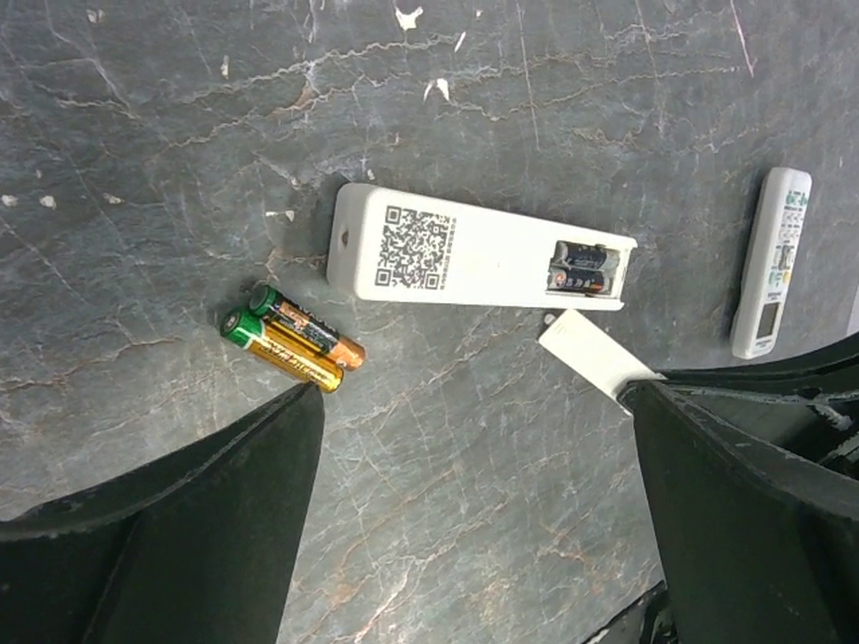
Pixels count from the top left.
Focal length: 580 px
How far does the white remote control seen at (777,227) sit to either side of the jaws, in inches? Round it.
right: 8 inches
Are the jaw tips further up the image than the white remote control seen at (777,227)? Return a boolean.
false
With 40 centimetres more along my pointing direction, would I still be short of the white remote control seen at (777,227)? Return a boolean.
false
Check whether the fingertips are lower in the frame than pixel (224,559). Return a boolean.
false
